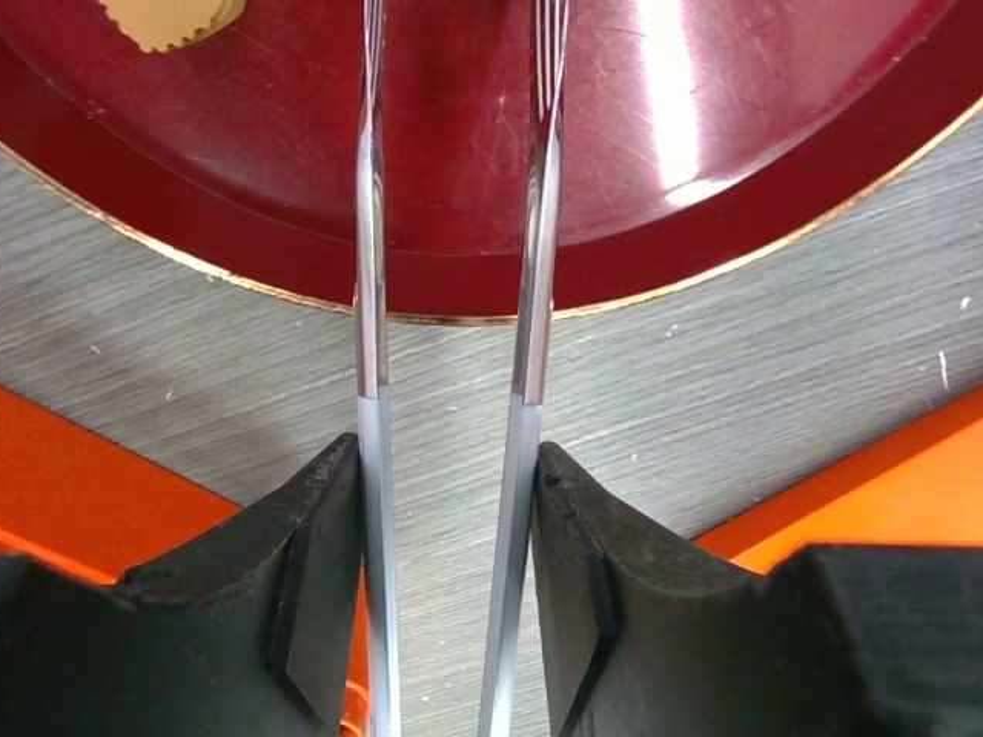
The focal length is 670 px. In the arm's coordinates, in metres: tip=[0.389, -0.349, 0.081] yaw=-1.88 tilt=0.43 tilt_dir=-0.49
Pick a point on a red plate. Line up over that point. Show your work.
Red plate: at (751, 106)
Spot straight below the gripper: (431, 346)
Gap right in the picture ≈ 0.083 m
Gap up in the picture ≈ 0.069 m
Picture right, in the arm's axes = (cos(yaw), sin(yaw)) = (cos(-1.88), sin(-1.88)) = (-0.304, -0.953)
Picture up, in the arm's axes = (-sin(yaw), cos(yaw)) = (0.953, -0.304)
Move = gap right · picture right + gap up · picture up = 0.083 · (-0.304, -0.953) + 0.069 · (0.953, -0.304) = (0.041, -0.100) m
Goal = tip + move = (0.389, -0.349) + (0.041, -0.100) = (0.430, -0.449) m
Length of the move = √(0.041² + (-0.100)²) = 0.108 m
Lined up to begin with (within 0.02 m)? 0.108 ≥ 0.02, so no
